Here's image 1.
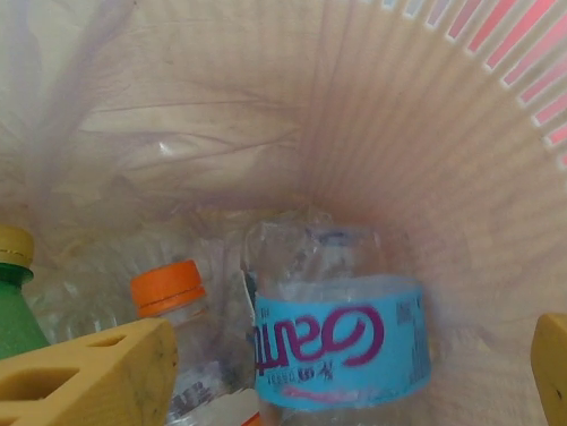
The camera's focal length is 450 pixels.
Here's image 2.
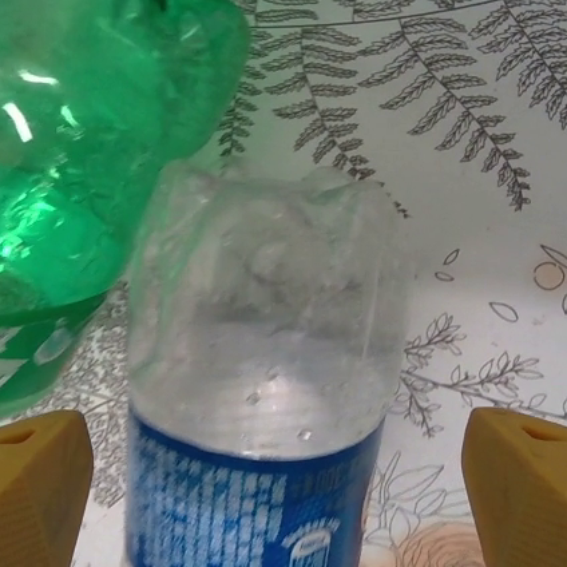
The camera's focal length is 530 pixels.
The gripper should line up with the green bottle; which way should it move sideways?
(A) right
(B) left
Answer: (B) left
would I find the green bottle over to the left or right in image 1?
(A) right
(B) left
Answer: (B) left
